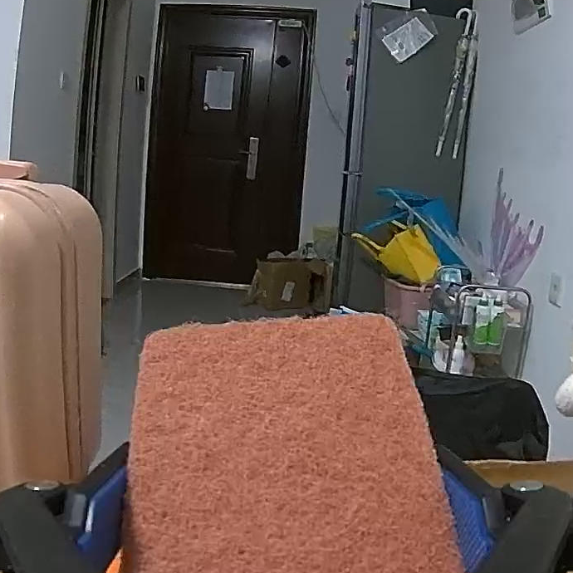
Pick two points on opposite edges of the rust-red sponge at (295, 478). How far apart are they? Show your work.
Physical span ≈ 6.5 cm
Opposite edges: (128, 476), (440, 480)
Span in pixels = √((440 - 128)² + (480 - 476)²) = 312 px
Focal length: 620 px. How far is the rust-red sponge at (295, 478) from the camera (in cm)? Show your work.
Distance = focal length · physical span / span in pixels = 620 · 6.5 / 312 = 12.9 cm
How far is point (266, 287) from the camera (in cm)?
407.0
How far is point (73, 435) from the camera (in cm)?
37.5
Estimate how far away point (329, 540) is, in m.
0.113
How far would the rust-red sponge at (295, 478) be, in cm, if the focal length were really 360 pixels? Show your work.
Distance = focal length · physical span / span in pixels = 360 · 6.5 / 312 = 7.5 cm
